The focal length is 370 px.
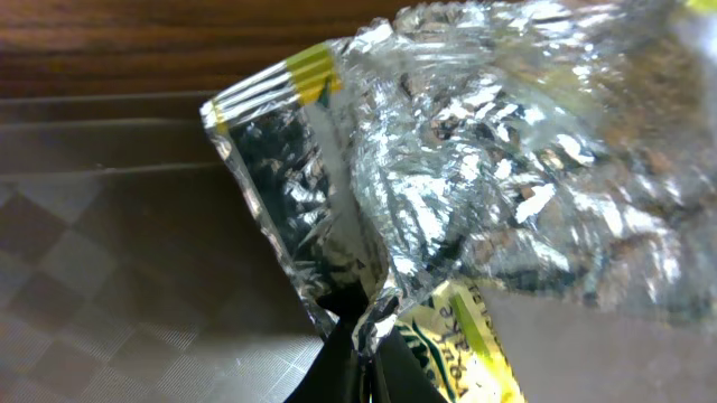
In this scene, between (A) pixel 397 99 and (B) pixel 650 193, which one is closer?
(A) pixel 397 99

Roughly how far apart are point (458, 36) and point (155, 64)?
0.227 feet

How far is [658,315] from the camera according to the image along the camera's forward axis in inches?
4.71

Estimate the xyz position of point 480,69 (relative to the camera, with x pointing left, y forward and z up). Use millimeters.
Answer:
(-29, 89, 32)

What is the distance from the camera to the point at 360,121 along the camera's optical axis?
83 mm

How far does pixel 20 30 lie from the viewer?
0.072 m

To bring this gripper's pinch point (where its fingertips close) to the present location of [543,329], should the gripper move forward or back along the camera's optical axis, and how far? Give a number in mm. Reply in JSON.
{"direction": "forward", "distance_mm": 19}

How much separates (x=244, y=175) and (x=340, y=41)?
3.6 cm

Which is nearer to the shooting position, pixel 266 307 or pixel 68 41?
pixel 68 41

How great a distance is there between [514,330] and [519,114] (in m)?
0.065

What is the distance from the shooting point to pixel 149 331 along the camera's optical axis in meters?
0.090

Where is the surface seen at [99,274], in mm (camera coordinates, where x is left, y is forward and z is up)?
(62, 85, -17)

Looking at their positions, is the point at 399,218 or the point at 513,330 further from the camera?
the point at 513,330

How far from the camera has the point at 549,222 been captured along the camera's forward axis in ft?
0.320

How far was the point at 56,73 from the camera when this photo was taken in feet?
0.245

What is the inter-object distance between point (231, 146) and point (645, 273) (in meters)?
0.124

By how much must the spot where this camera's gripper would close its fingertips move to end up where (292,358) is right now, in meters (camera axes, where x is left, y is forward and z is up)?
(0.018, 0.004, -0.009)

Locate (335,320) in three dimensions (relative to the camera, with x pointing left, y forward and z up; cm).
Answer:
(0.6, 8.5, -2.8)

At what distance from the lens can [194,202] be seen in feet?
0.280

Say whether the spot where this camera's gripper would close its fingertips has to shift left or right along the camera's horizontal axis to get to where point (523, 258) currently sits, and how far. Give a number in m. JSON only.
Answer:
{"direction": "right", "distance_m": 0.044}

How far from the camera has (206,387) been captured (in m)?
0.096

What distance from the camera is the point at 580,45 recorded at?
9.5 cm

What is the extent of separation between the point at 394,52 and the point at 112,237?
7.8 centimetres

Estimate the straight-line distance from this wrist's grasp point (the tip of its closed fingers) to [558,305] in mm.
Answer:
65
